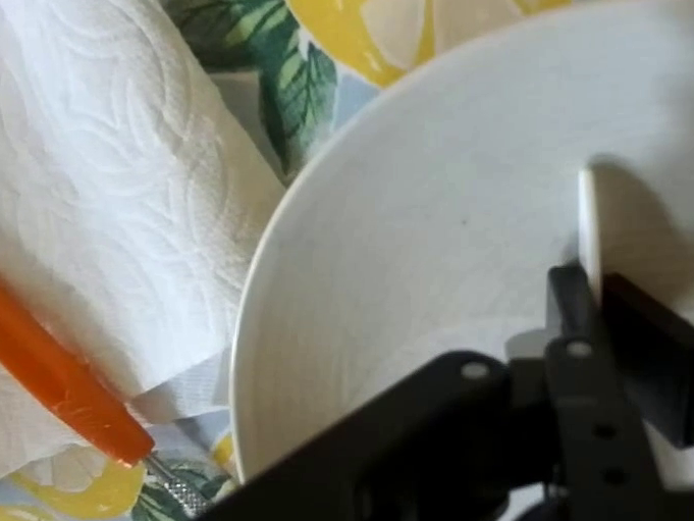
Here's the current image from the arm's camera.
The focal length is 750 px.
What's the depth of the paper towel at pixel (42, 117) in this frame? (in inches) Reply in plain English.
The distance between the lens and the paper towel at pixel (42, 117) is 8.9 in.
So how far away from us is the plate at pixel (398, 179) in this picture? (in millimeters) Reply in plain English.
The plate at pixel (398, 179) has a depth from the camera of 167 mm.
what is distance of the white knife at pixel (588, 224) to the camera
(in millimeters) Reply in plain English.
Along the camera's viewing axis, the white knife at pixel (588, 224) is 158 mm out.
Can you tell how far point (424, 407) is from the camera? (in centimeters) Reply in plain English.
The range from the camera to point (424, 407) is 11.3 cm.
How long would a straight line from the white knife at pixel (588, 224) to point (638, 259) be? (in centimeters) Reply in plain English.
distance from the white knife at pixel (588, 224) to point (638, 259) is roughly 1.7 cm
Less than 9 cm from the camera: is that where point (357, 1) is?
No
